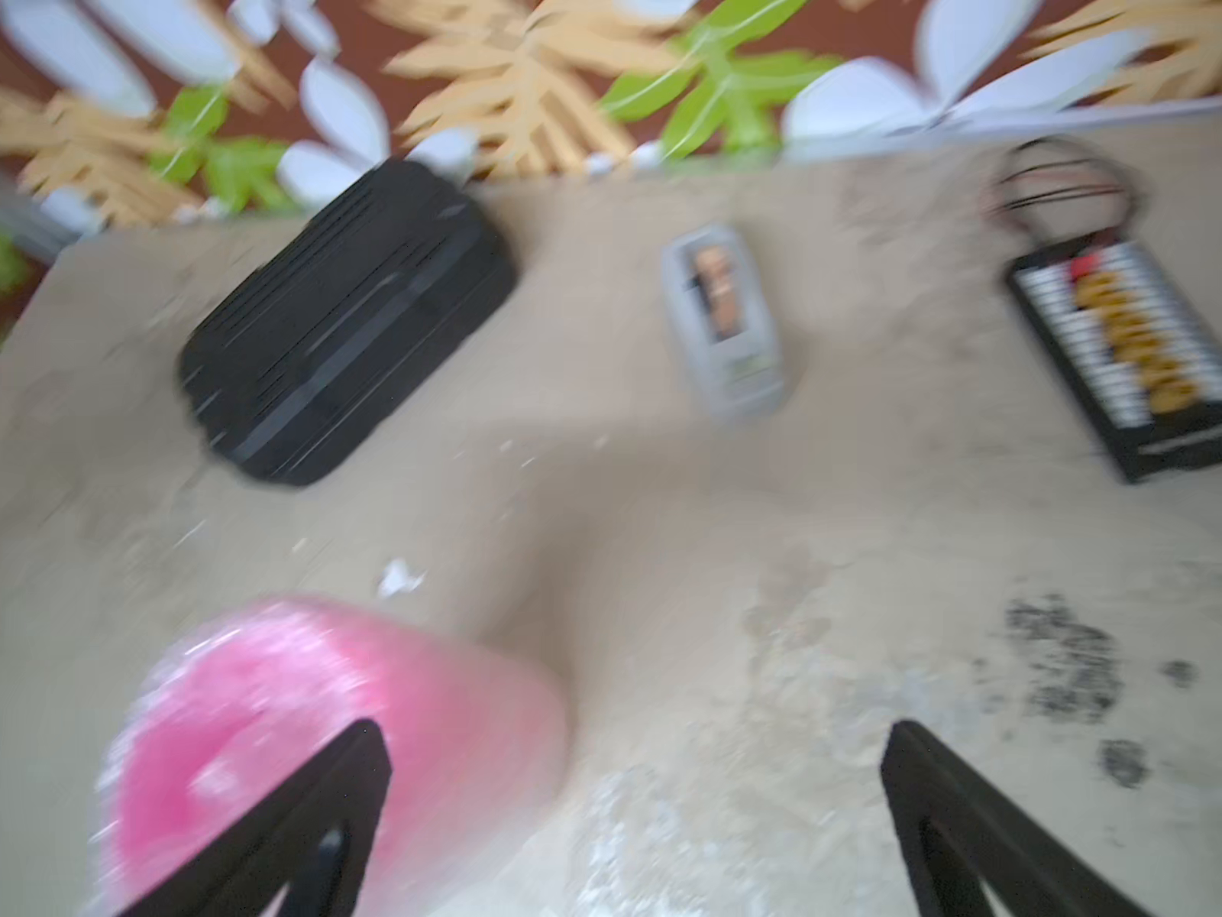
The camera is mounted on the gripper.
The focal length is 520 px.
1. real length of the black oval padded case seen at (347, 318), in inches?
9.5 in
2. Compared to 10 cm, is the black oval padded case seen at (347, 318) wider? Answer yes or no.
yes
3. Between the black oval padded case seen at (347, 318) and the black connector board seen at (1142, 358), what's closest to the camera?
the black connector board
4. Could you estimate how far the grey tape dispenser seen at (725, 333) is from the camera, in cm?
32.1 cm
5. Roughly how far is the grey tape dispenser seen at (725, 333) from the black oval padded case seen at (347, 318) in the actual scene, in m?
0.258 m
